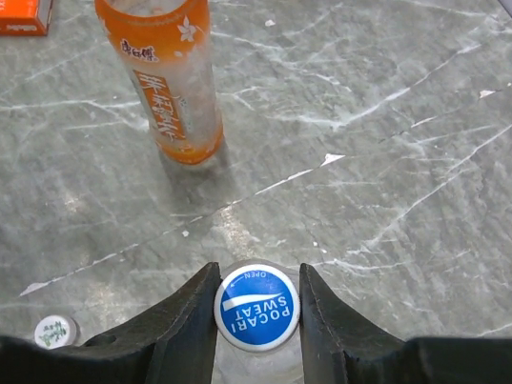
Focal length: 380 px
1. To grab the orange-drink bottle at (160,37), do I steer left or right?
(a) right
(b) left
(b) left
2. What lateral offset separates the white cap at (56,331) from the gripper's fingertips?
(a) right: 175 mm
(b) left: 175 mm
(b) left: 175 mm
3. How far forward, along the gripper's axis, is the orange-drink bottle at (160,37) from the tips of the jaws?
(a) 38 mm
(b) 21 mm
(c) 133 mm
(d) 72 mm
(c) 133 mm
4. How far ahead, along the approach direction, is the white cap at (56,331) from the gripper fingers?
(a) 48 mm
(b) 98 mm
(a) 48 mm
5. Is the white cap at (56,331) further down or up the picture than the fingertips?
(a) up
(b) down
(b) down
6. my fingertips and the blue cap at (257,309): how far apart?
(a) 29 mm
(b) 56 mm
(a) 29 mm
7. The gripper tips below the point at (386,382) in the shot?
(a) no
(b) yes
(a) no
